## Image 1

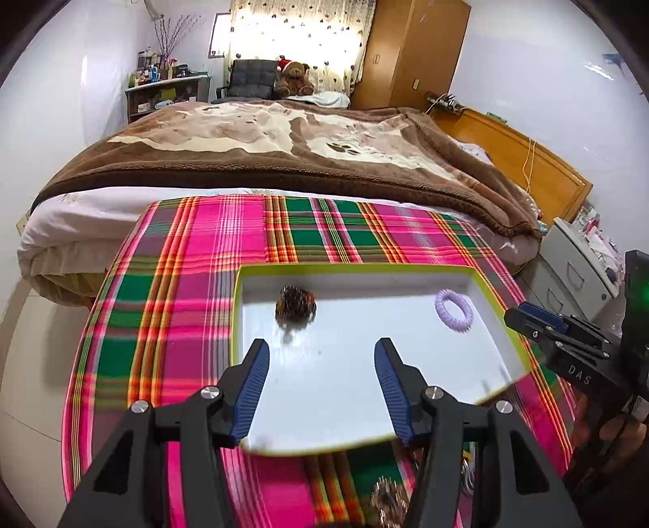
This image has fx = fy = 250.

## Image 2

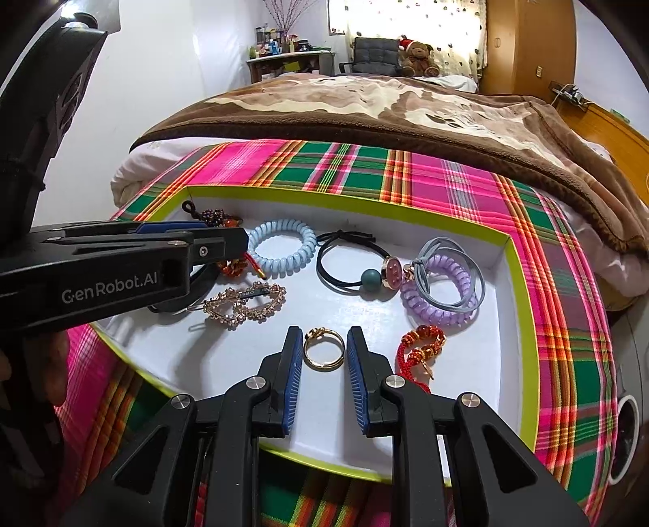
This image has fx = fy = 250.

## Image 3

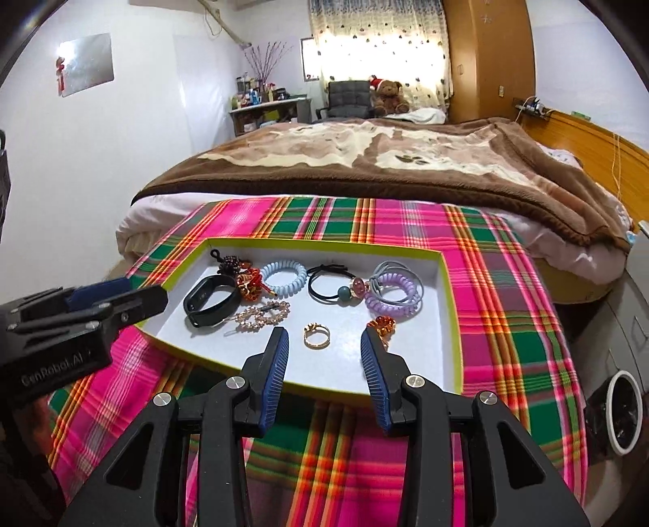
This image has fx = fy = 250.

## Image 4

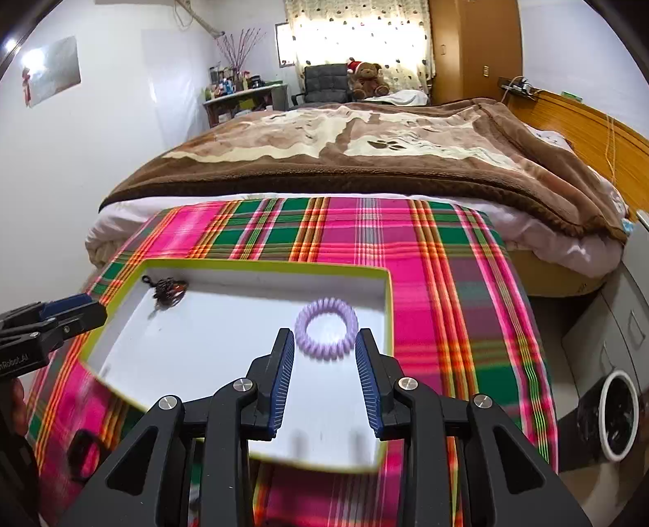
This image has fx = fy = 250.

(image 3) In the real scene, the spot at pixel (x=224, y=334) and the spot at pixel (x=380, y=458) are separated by 0.166m, point to point.
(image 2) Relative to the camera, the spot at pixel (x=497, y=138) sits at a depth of 0.556m.
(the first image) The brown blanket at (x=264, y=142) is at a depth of 0.685m.
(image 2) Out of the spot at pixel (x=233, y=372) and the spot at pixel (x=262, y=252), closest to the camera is the spot at pixel (x=233, y=372).
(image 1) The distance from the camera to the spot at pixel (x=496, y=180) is 0.768m.
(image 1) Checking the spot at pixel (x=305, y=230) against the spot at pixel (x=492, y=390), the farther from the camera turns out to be the spot at pixel (x=305, y=230).
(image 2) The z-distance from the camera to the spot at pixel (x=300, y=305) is 0.148m.
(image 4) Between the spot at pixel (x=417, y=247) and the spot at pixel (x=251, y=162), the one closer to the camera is the spot at pixel (x=417, y=247).
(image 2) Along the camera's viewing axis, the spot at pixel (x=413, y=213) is 0.156m out.
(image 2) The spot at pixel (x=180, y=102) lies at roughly 1.207m from the camera.
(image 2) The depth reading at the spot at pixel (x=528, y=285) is 0.146m.
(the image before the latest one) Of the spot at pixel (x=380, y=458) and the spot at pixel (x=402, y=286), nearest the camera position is the spot at pixel (x=380, y=458).
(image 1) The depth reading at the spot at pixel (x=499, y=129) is 1.064m.
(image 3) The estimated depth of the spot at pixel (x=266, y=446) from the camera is 0.138m.
